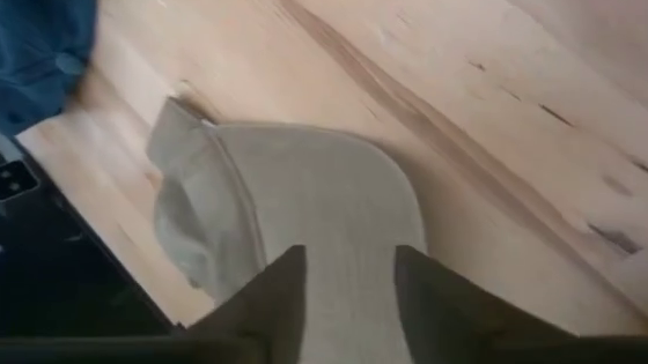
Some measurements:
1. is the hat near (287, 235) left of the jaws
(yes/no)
yes
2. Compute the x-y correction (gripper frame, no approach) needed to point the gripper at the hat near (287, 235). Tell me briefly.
You'd move 2.5 cm to the left and 2.4 cm down.
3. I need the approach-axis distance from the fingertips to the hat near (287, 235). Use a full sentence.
Depth-wise, along the approach, the hat near (287, 235) lies in front of the fingers by 6.5 cm.
